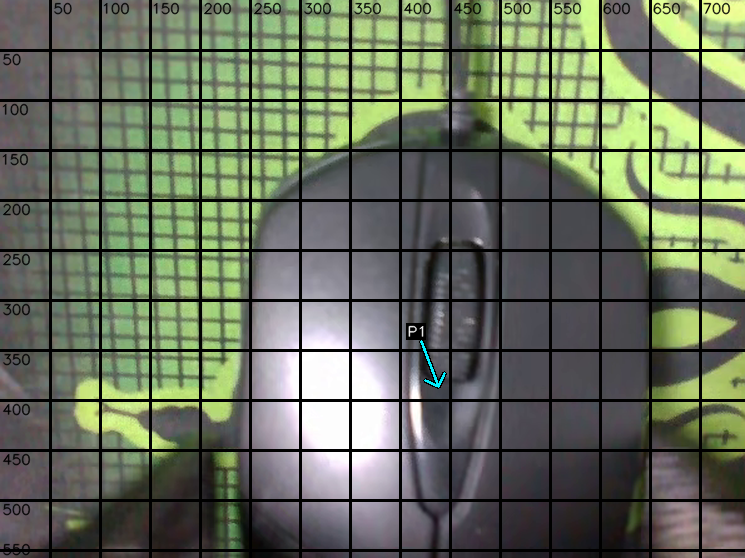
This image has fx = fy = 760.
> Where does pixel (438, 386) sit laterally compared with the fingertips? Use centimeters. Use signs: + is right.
+0.2
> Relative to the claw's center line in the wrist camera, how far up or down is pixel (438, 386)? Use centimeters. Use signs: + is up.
+2.3
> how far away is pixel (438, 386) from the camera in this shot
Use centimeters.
10.1
